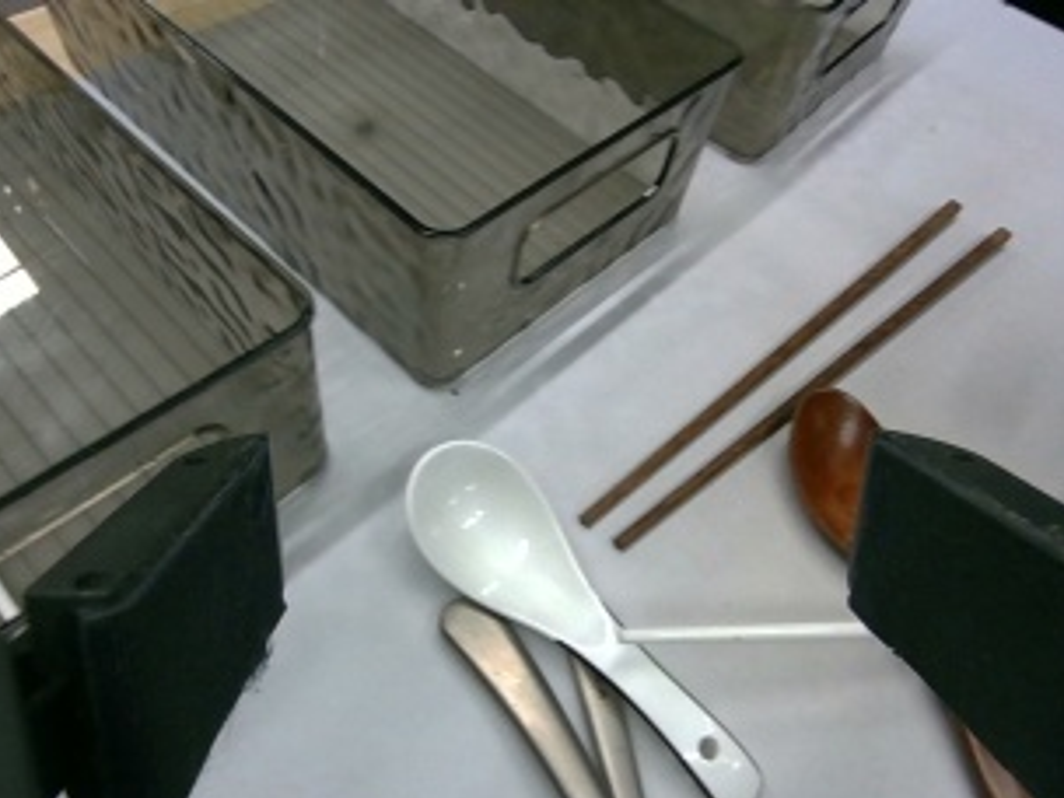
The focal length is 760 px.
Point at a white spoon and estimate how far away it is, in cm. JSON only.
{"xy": [484, 526], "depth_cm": 23.5}
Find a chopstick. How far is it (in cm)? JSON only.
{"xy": [988, 246], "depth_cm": 34.2}
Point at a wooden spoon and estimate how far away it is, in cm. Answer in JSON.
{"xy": [834, 428], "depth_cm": 25.9}
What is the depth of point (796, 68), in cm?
32.1
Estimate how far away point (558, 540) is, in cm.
23.6
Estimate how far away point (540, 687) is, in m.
0.22
